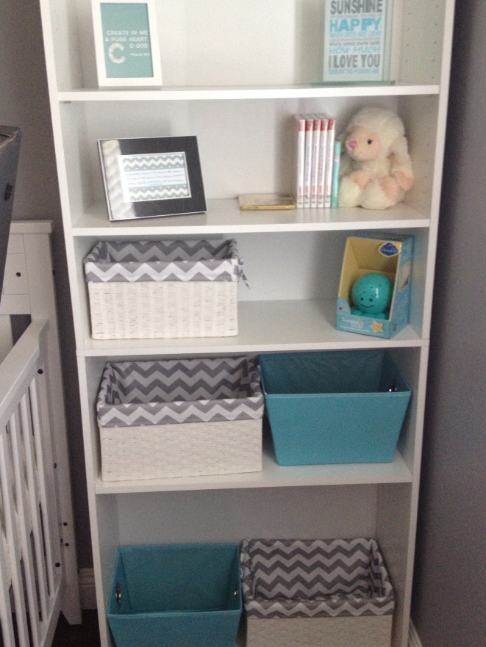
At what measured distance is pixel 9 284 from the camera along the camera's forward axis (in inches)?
68.7

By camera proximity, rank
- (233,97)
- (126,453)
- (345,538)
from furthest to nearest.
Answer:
(345,538)
(126,453)
(233,97)

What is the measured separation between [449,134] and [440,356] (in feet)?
1.60

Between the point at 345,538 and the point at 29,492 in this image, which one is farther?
the point at 345,538

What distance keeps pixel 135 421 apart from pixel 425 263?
74cm

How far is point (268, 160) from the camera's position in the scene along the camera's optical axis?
1730 mm

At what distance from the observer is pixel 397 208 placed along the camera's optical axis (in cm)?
162

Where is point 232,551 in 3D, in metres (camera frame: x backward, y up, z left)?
(-2.00, -0.65, 0.03)

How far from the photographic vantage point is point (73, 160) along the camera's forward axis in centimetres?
152

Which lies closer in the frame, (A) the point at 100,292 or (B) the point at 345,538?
(A) the point at 100,292

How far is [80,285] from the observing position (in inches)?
60.7

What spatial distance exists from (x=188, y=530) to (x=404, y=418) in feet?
2.46

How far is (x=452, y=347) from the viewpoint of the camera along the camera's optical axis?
150cm

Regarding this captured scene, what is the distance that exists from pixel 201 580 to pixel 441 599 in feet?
2.32

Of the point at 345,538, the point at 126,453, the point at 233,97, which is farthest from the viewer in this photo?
the point at 345,538

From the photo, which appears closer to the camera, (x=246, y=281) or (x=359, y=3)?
(x=359, y=3)

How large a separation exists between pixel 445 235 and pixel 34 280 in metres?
0.99

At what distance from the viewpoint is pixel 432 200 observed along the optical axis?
147cm

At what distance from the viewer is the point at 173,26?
160cm

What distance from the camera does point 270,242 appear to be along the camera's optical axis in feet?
5.89

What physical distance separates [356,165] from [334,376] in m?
0.57

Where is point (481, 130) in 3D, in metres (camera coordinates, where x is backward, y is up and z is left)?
(-1.32, 0.37, -0.45)

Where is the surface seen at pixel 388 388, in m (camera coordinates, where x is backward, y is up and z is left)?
(-1.82, -0.17, -0.38)
